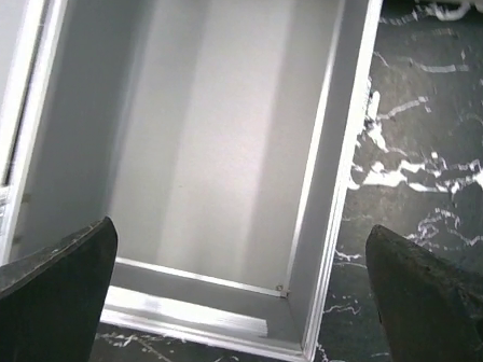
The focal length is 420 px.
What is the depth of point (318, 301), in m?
0.195
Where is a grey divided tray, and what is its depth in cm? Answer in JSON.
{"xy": [194, 85], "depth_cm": 32.2}
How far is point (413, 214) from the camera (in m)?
0.314
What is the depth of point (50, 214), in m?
0.236
